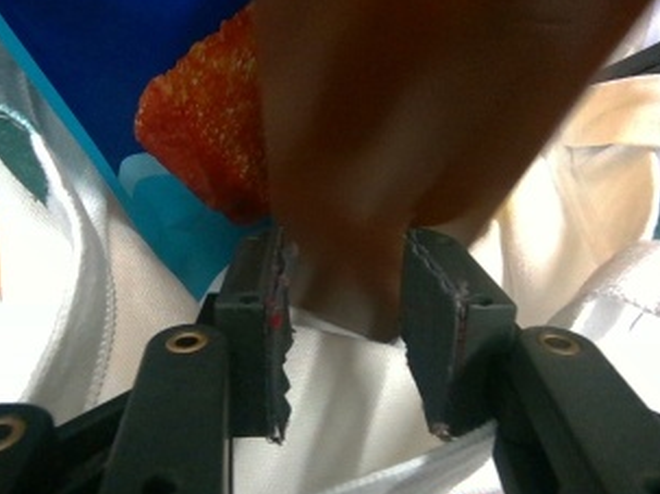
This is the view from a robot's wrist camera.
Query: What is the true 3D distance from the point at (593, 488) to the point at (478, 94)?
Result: Roughly 6.4 cm.
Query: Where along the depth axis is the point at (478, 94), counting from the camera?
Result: Roughly 8.7 cm.
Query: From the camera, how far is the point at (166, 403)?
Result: Roughly 5.7 cm.
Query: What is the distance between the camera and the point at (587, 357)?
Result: Roughly 6.9 cm.
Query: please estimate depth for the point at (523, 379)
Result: Roughly 6.9 cm.
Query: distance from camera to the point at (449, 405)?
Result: Roughly 7.9 cm.
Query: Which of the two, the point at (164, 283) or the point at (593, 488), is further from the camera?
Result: The point at (164, 283).
